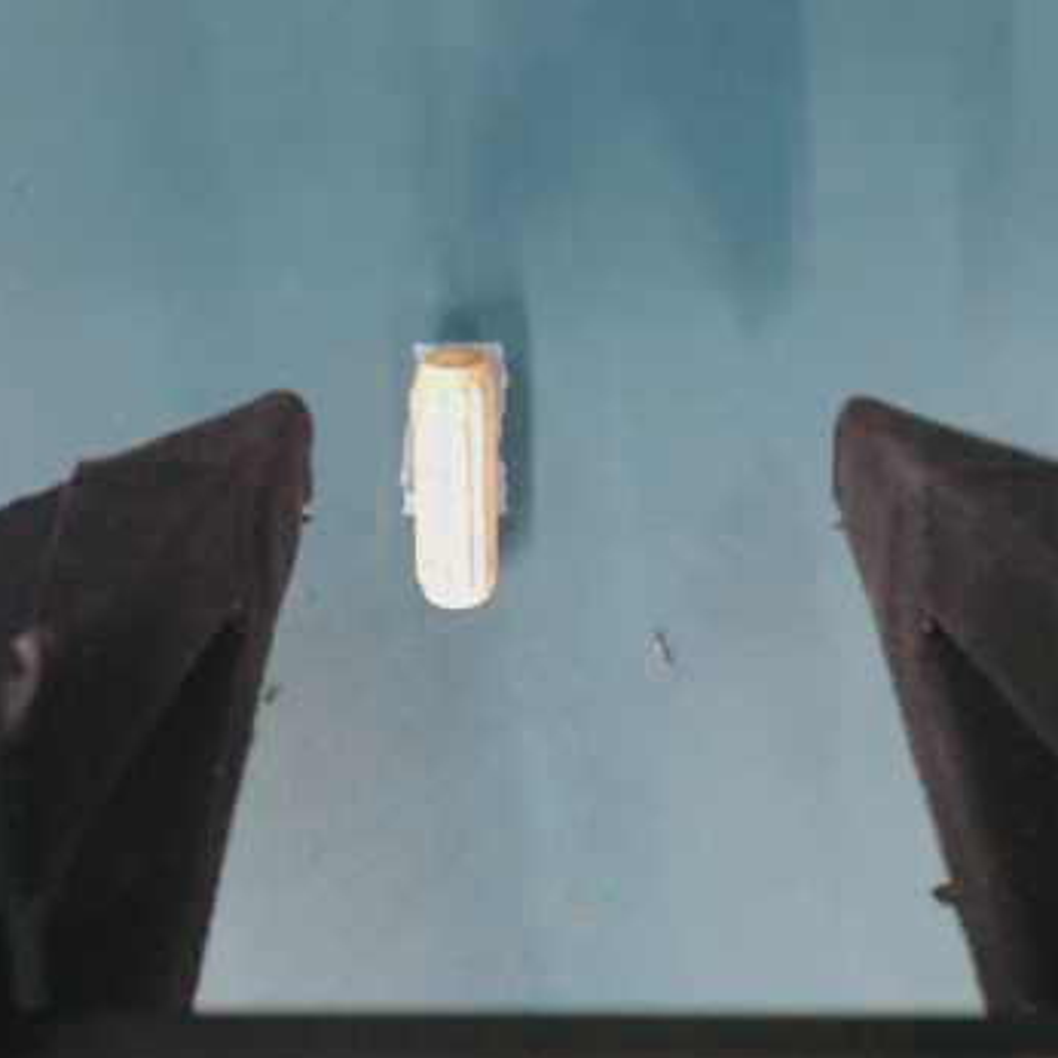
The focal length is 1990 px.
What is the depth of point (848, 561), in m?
0.193
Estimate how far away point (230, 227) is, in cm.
18.3
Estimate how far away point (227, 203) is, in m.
0.183
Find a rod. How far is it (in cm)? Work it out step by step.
Location: (454, 478)
Edge pixels: (451, 610), (457, 344)
Apparent span = sqrt((457 - 451)**2 + (610 - 344)**2) = 266 px
Physical span ~ 2.5 cm
Depth = focal length * physical span / apparent span = 1990 * 2.5 / 266 = 18.7 cm
